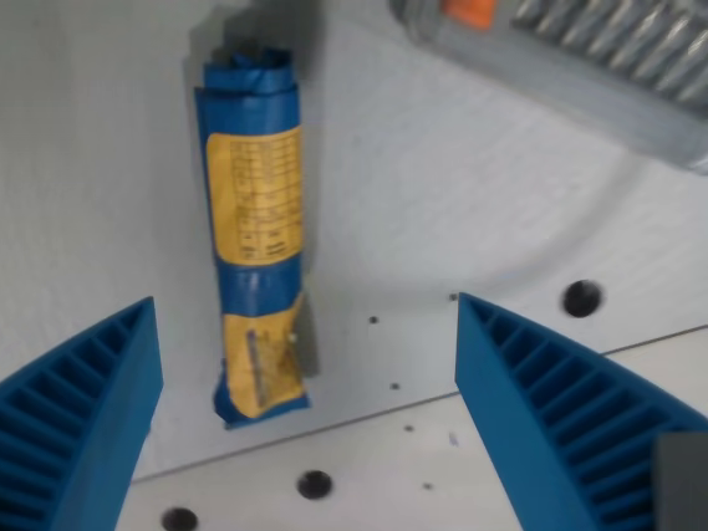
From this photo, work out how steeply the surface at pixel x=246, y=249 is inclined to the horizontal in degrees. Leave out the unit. 16
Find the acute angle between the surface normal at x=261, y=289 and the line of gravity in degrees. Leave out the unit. 5
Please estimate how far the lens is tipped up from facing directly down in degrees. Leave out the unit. 24
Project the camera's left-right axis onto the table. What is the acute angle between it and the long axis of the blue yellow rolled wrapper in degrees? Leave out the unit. 90
